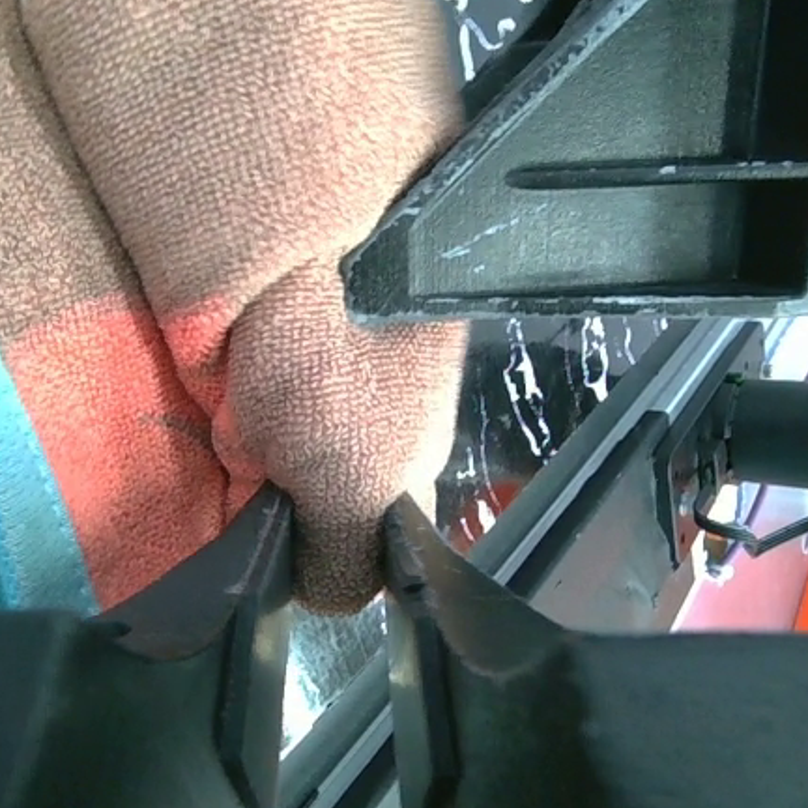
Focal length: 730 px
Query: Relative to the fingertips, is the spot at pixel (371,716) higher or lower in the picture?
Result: Lower.
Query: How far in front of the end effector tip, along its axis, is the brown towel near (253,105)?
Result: 27 mm.
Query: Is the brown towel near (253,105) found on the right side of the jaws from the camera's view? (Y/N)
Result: N.
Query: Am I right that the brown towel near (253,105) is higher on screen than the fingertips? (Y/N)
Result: Y.
